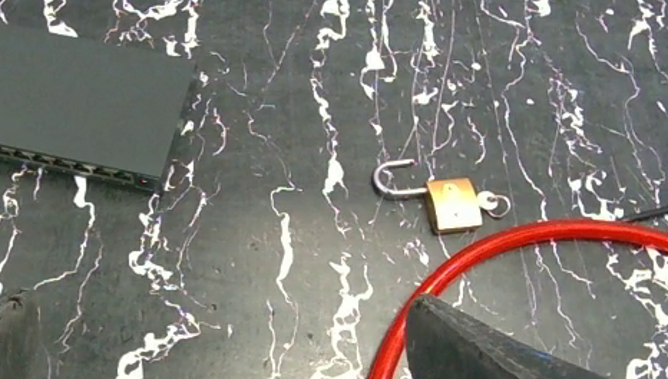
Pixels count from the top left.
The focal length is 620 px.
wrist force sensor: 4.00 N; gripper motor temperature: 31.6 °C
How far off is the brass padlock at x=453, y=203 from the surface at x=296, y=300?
12.8 cm

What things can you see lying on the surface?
A padlock with a key, a red cable or hose, and a dark box with a row of ports.

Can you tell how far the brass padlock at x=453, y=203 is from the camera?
44.0 cm

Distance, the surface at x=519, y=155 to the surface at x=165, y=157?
25.7 cm

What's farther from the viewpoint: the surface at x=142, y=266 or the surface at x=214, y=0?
the surface at x=214, y=0

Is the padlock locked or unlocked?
The padlock is unlocked, with its shackle swung open.

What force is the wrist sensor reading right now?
4.00 N

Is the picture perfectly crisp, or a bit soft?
A bit soft and grainy.

